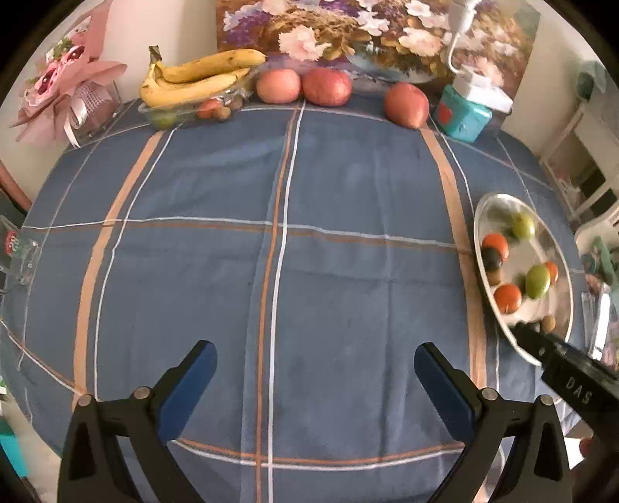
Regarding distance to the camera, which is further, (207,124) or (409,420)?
(207,124)

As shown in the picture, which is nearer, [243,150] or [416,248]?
[416,248]

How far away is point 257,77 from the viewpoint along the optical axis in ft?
0.930

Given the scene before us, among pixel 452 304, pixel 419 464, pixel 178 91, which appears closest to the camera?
pixel 419 464

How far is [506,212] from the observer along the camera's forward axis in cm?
25.3

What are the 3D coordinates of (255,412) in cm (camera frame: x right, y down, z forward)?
(-4.6, 11.4, 16.5)

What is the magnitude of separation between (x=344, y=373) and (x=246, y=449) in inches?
4.22

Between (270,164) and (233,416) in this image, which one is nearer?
(233,416)

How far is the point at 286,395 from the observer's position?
6.82 inches

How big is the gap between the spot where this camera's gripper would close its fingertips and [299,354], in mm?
66

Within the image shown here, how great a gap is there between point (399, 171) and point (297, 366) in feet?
0.822

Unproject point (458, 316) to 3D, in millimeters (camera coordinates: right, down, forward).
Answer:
(148, 46, 207)

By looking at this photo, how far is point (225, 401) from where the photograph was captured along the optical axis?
16.7cm

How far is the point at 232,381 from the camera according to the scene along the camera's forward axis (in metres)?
0.174

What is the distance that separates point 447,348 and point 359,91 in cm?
43.1

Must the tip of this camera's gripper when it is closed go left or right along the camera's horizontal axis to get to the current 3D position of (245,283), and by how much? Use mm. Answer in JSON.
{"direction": "left", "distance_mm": 59}

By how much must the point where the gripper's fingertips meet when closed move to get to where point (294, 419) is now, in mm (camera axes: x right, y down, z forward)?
(-14, 84, 35)

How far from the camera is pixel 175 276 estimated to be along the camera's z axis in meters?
0.203

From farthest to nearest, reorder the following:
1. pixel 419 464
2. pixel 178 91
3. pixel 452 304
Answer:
pixel 178 91
pixel 452 304
pixel 419 464

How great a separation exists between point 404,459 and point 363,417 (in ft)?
0.210

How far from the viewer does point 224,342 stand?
0.186 m

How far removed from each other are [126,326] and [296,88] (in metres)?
0.394

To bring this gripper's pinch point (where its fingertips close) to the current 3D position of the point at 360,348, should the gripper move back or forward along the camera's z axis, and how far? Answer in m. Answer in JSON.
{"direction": "forward", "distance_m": 0.061}

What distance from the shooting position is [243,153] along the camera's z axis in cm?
26.4

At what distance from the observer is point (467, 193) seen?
0.264 meters

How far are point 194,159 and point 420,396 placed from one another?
0.369 meters

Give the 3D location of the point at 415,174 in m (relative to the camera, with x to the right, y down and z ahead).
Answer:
(0.131, -0.123, 0.266)
